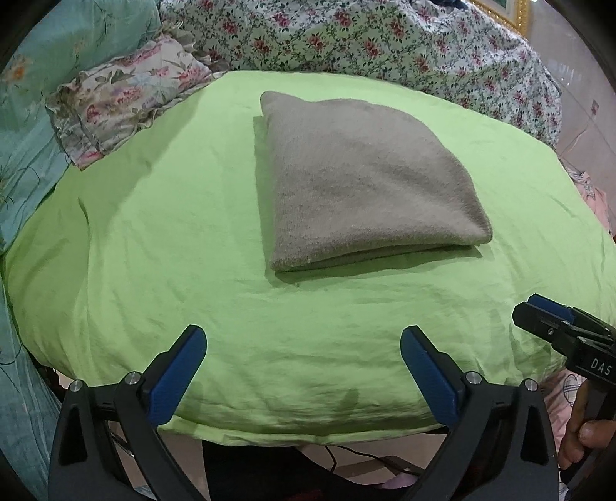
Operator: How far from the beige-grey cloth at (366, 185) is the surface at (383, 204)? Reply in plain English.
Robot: Around 22mm.
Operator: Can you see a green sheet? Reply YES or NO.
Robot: YES
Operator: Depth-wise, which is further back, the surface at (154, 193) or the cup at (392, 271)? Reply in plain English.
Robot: I can't spot any cup.
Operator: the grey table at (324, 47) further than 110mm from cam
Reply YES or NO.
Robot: I can't spot any grey table.
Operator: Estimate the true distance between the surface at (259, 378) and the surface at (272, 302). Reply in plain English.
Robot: About 58mm apart.
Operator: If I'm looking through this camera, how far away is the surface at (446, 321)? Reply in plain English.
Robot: Maybe 174mm.
